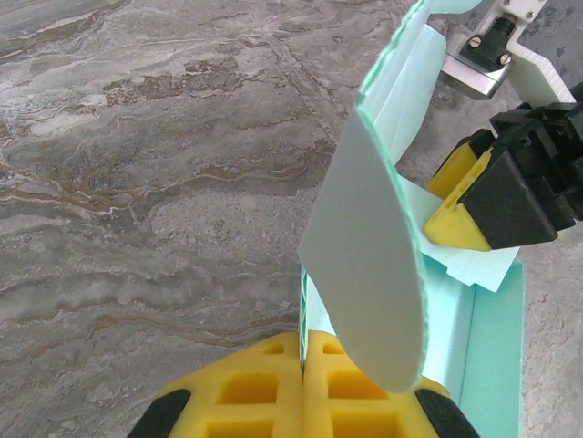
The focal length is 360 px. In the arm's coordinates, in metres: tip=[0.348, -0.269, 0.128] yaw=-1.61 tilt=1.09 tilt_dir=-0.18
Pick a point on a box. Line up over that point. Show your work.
Box: at (364, 274)
Spot straight below the gripper: (301, 354)
Error right in the image ≈ -0.001 m
Error up in the image ≈ 0.001 m
Image right, in the arm's axes = (cos(yaw), sin(yaw)) = (cos(-1.61), sin(-1.61)) = (-0.039, -0.999)
Image up, in the arm's axes = (-sin(yaw), cos(yaw)) = (0.999, -0.039)
Move = error right × image right + error up × image up = -0.001 × (-0.039, -0.999) + 0.001 × (0.999, -0.039) = (0.001, 0.001) m
Target = tip + move = (0.348, -0.269) + (0.001, 0.001) = (0.349, -0.268) m
Length of the move = √(0.001² + 0.001²) = 0.001 m
Already lined up (within 0.02 m)? 0.001 < 0.02, so yes
